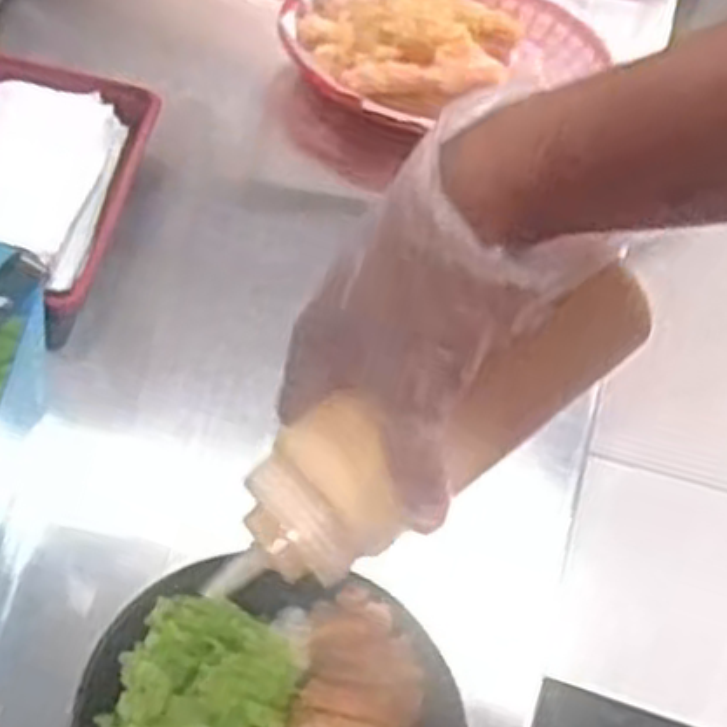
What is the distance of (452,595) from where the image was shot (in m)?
1.556

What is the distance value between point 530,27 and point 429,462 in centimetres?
49.2

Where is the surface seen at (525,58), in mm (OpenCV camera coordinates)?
(106, -201, 874)

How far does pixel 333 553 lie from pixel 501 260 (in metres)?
0.129

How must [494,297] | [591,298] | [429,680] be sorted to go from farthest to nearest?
1. [429,680]
2. [591,298]
3. [494,297]

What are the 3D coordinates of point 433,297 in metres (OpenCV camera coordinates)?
(0.023, -0.022, 0.436)

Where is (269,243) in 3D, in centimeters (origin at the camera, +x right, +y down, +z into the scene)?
(-6.0, -7.4, 77.9)

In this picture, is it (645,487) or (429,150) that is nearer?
(429,150)

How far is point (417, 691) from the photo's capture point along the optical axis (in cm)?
59.2

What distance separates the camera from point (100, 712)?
1.841 ft

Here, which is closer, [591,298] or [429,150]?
[429,150]

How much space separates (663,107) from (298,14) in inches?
18.70

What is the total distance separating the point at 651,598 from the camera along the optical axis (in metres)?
1.582

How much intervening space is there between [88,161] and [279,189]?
5.86 inches

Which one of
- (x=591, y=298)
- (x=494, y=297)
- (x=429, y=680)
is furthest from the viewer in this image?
(x=429, y=680)

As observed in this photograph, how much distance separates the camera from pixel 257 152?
87.3cm

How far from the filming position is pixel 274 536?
1.569 ft

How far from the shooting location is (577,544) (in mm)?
1590

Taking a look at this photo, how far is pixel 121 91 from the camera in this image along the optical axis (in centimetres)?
78.8

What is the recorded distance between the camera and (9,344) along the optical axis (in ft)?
2.144

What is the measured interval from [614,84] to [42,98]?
1.571ft

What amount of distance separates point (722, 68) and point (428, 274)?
0.360 ft
